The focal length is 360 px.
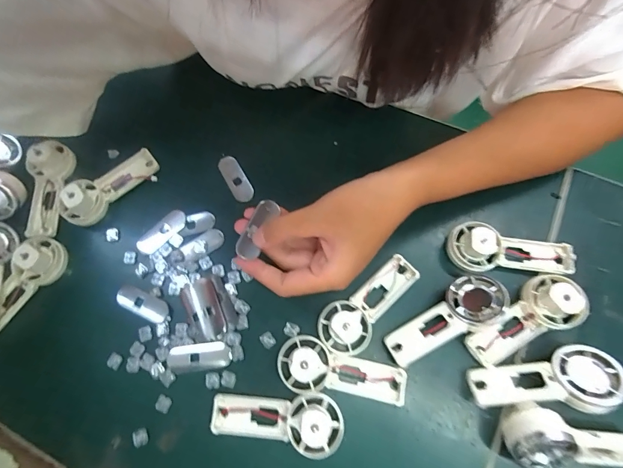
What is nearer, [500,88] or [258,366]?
[258,366]

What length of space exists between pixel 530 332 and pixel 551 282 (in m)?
0.042

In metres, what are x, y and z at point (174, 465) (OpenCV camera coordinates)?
(-0.101, 0.169, 0.269)

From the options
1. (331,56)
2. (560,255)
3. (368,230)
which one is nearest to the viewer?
(368,230)

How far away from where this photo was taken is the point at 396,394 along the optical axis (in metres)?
0.280

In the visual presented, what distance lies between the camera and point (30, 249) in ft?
0.946

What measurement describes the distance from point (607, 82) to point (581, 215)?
0.352 feet

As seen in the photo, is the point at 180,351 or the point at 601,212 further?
the point at 601,212

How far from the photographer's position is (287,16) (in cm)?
25.1

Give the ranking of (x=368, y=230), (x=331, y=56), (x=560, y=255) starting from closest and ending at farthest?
(x=368, y=230) < (x=331, y=56) < (x=560, y=255)

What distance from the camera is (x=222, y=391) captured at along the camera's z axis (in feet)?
0.929

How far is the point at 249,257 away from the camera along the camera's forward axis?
274 mm

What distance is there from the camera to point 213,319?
0.298 metres

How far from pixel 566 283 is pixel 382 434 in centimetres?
17.4

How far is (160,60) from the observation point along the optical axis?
13.35 inches

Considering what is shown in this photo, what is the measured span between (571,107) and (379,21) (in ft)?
0.586

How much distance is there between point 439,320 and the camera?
0.283m

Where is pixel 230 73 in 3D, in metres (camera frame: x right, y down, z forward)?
(-0.075, -0.147, 0.323)

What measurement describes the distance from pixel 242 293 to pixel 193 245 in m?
0.063

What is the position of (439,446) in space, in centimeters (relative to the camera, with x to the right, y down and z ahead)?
(9.1, 15.3, 27.8)

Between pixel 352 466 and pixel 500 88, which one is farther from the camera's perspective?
pixel 500 88

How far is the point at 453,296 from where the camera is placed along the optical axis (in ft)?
0.943

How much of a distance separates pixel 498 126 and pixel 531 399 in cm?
20.4
